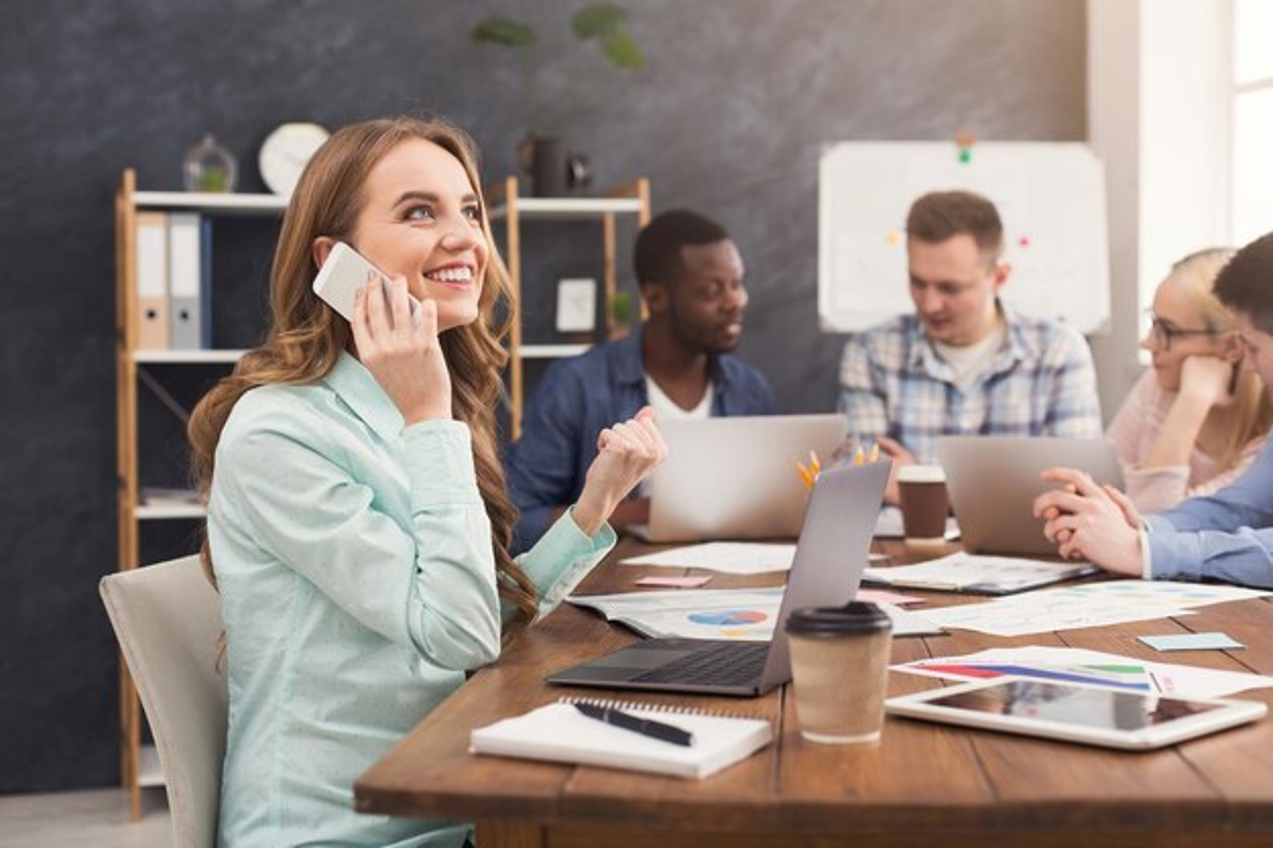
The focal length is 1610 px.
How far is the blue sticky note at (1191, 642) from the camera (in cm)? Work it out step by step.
Endpoints: (1142, 643), (1238, 641)
True span ≈ 10.0 cm
Span in the image = √((1238 - 1142)² + (643 - 641)²) = 96 px
Distance from the camera = focal length × true span / span in the image = 1610 × 10.0 / 96 = 167.7 cm
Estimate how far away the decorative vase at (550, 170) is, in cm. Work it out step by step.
Endpoints: (548, 136), (548, 197)
True span ≈ 16.3 cm
Span in the image = 197 - 136 = 61 px
Distance from the camera = focal length × true span / span in the image = 1610 × 16.3 / 61 = 430.2 cm
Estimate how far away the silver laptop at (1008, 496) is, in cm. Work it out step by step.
Endpoints: (946, 486), (1122, 486)
True span ≈ 28.3 cm
Span in the image = 1122 - 946 = 176 px
Distance from the camera = focal length × true span / span in the image = 1610 × 28.3 / 176 = 258.9 cm
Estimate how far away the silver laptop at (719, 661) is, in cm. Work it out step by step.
Endpoints: (585, 688), (887, 461)
True span ≈ 33.9 cm
Span in the image = √((887 - 585)² + (688 - 461)²) = 378 px
Distance from the camera = focal length × true span / span in the image = 1610 × 33.9 / 378 = 144.4 cm
